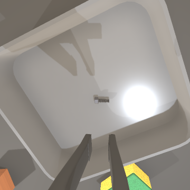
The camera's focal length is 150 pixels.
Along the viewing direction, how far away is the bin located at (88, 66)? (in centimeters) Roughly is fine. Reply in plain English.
The bin located at (88, 66) sits 29 centimeters from the camera.

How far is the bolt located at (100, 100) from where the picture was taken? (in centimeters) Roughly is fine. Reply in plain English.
The range from the camera to the bolt located at (100, 100) is 30 centimeters.

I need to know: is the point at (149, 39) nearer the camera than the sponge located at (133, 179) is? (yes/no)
yes

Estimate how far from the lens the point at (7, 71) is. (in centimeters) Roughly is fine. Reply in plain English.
The depth of the point at (7, 71) is 30 centimeters.

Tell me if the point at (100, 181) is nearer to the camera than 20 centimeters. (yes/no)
no

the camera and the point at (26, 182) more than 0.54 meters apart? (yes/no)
no

